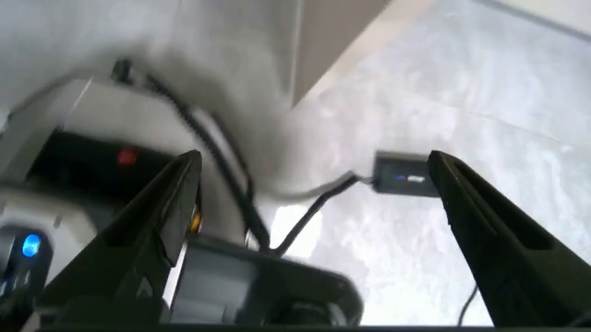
### Does the spot at (392, 244) fall at a range of less than 200 cm from the camera?
Yep.

### which one is more distant the spot at (194, 135) or the spot at (480, 144)
spot at (480, 144)

### Measure how far the spot at (392, 244) and the spot at (480, 144) are from each other. Give it in centimeters.
37.2

### From the camera, how far is the spot at (328, 210)? Give it in centimeters.
82.4

### In this picture, how far from the camera is the spot at (253, 135)? Give it in centimeters.
78.9

### What's the camera's distance to the spot at (461, 130)? Give it in centimeters.
82.6

### From where this photo was taken, how far away is the spot at (473, 98)? Give it in centimeters.
81.8

### Using depth, how far is the spot at (473, 98) from the spot at (328, 210)? Give it in centimeters.
50.1

